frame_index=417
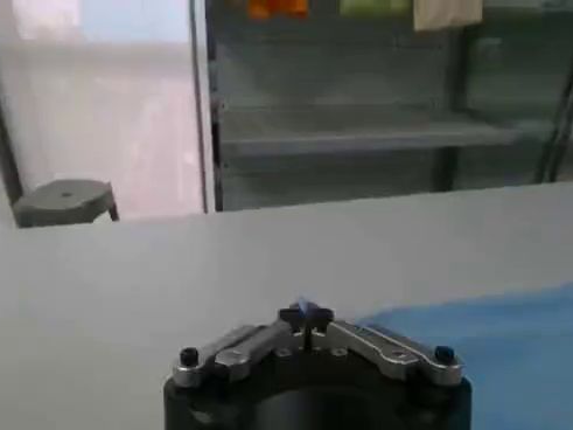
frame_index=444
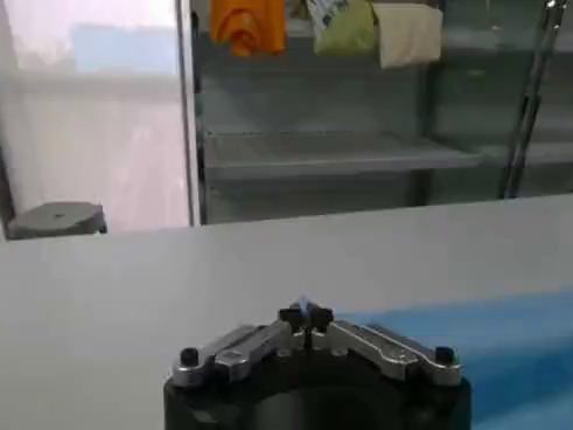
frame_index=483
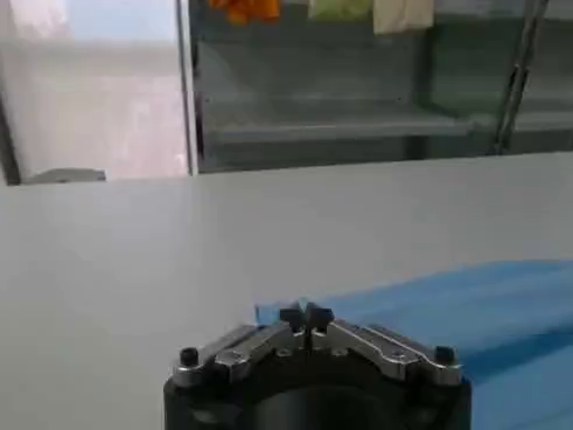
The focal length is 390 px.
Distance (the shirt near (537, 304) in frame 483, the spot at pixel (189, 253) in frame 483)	0.303 meters
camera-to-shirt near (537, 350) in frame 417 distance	0.259 meters
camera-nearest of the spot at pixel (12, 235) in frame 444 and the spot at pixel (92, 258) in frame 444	The spot at pixel (92, 258) in frame 444
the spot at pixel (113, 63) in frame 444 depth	1.380 meters
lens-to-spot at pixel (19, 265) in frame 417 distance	0.331 meters
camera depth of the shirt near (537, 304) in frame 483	0.311 meters
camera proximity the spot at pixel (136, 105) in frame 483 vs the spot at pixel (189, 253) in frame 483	The spot at pixel (189, 253) in frame 483
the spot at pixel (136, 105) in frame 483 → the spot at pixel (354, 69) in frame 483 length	0.869 meters
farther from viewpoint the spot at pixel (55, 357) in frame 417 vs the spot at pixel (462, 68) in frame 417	The spot at pixel (462, 68) in frame 417
